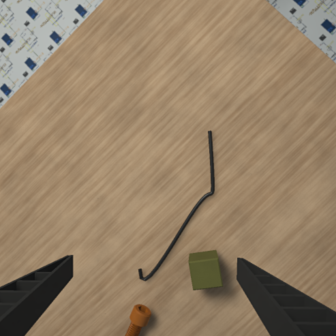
Which is the more faraway one, the bolt at <133, 332> or pixel <41, 26>?
pixel <41, 26>

Which is the more faraway one, pixel <163, 127> or the block at <205, 270>?
pixel <163, 127>

Which is the more faraway one, pixel <65, 1> or pixel <85, 194>?
pixel <65, 1>

